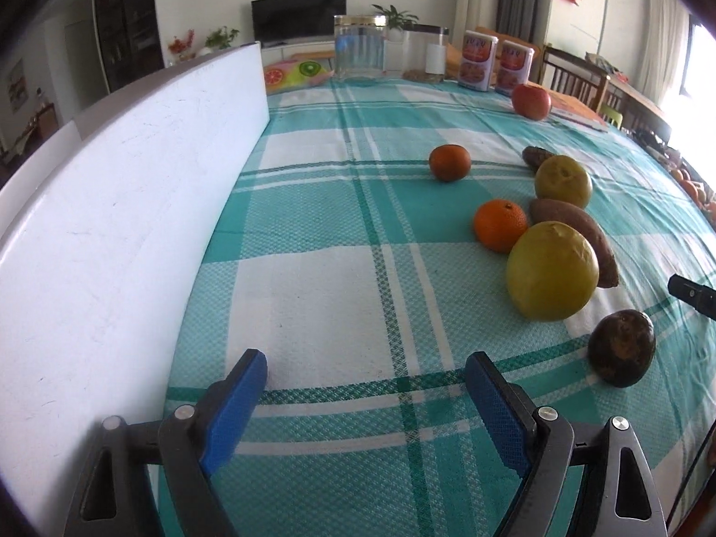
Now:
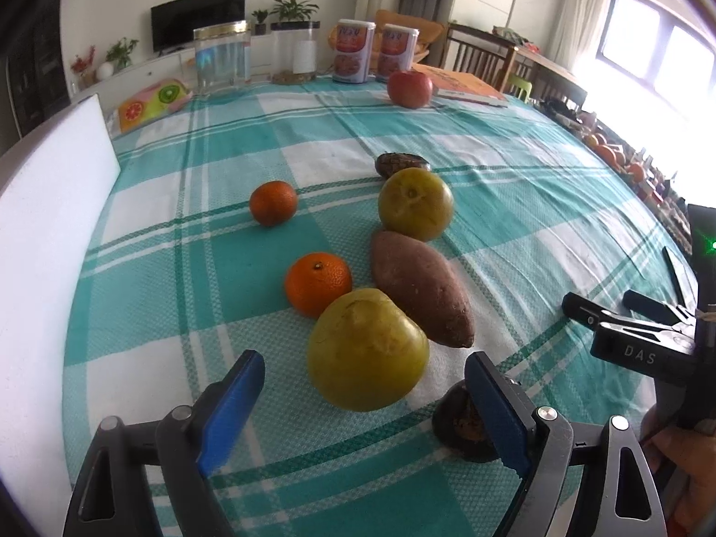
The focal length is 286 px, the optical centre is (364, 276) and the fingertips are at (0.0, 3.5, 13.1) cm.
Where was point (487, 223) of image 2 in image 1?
[605, 218]
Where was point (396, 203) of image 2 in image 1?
[553, 178]
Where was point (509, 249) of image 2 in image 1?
[623, 240]
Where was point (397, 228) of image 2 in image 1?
[554, 197]
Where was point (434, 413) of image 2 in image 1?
[588, 342]
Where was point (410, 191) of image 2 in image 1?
[563, 171]
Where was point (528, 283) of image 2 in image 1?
[638, 268]
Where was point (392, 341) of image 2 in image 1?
[585, 252]
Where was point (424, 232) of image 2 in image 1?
[573, 205]
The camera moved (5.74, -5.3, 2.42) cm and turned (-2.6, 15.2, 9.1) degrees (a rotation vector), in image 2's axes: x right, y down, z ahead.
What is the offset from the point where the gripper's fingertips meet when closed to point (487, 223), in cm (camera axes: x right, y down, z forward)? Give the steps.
Same point in image 1: (605, 218)
Lens distortion: too large to triangulate
Estimated depth ≈ 22.1 cm
Right of the camera ≈ 10.4 cm
Down from the camera ≈ -4.4 cm
From the fingertips = (right, down, depth) - fingertips = (10.4, -4.4, 22.1) - (0.0, 3.5, 13.1) = (10.4, -7.9, 9.0) cm
Would closing now pinch that exact spot? no
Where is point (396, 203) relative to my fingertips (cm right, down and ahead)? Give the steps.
Same point in image 1: (553, 178)
Lens distortion: too large to triangulate
Estimated depth ≈ 16.7 cm
Right of the camera = (x - centre x) · depth / focal length = (396 - 364) · 16.7 / 286 = 1.9 cm
Down from the camera = (y - centre y) · depth / focal length = (203 - 276) · 16.7 / 286 = -4.3 cm
From the fingertips = (right, down, depth) - fingertips = (1.9, -4.3, 16.7) - (0.0, 3.5, 13.1) = (1.9, -7.8, 3.6) cm
Would closing now pinch that exact spot? no
